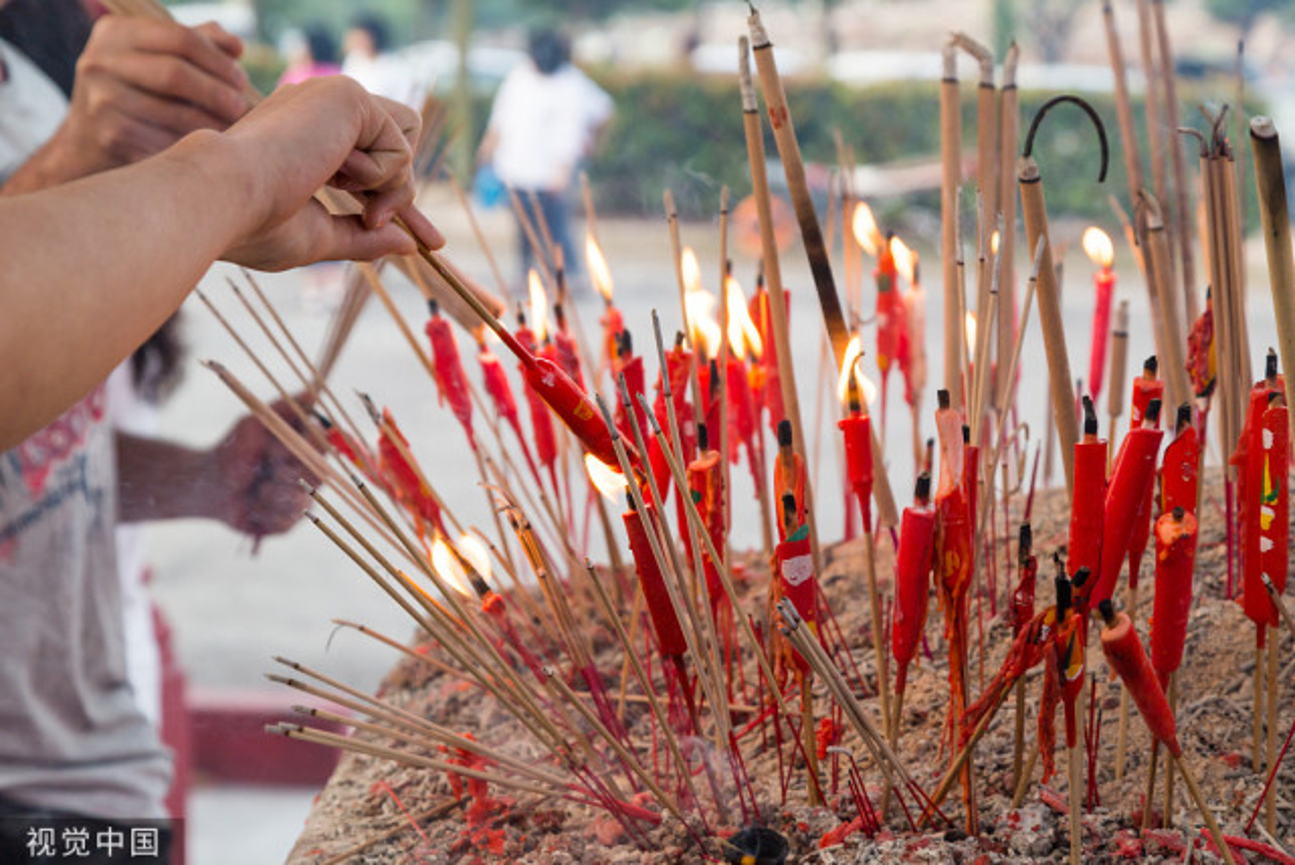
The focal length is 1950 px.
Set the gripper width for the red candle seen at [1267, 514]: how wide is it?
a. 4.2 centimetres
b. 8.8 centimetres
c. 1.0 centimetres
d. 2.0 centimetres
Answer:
d.
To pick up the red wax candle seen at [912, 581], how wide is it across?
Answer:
1.6 centimetres
